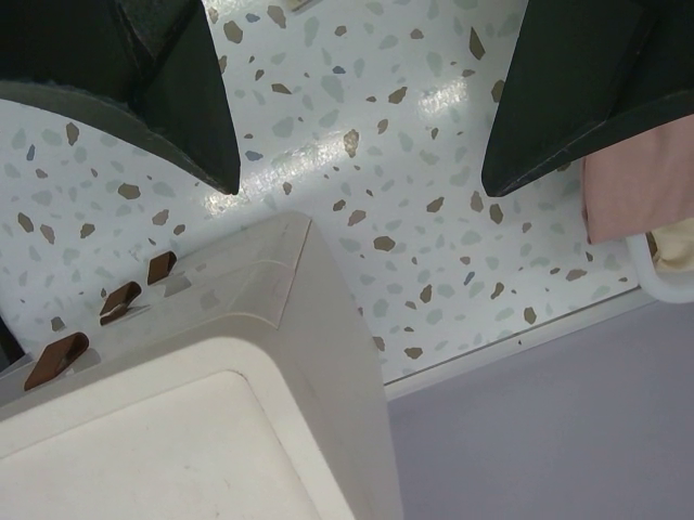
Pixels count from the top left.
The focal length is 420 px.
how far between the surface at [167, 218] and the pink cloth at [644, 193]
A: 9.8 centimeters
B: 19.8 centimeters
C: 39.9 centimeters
C
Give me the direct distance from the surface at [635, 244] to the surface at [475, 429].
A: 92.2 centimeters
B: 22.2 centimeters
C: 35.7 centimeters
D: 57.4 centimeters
B
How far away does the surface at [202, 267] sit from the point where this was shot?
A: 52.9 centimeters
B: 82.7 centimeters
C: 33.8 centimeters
C
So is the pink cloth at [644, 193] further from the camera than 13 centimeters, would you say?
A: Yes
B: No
A
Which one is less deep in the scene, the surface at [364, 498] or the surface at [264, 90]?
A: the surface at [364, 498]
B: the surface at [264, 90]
A
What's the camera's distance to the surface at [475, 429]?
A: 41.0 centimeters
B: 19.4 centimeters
A
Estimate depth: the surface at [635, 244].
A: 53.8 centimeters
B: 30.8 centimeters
B
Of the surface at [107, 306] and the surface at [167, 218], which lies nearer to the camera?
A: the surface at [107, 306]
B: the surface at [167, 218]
A
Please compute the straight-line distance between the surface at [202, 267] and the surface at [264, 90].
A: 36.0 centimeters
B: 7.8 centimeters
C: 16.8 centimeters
C
